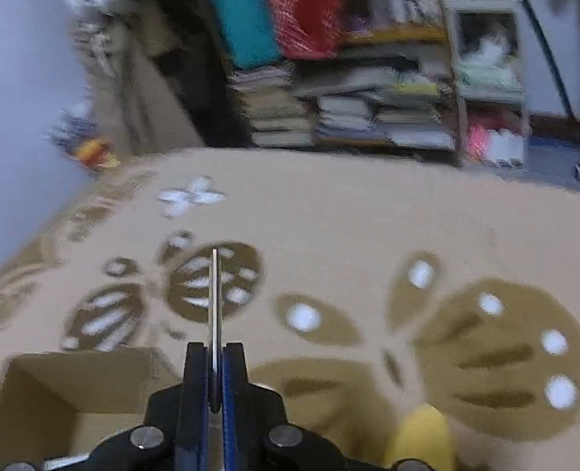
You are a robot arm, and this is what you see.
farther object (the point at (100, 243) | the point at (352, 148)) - the point at (352, 148)
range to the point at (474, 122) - 107.3 cm
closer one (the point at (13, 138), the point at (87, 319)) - the point at (87, 319)
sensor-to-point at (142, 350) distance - 25.6 cm
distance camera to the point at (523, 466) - 22.8 cm
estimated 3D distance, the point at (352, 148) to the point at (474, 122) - 38.9 cm
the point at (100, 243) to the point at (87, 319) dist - 14.9 cm
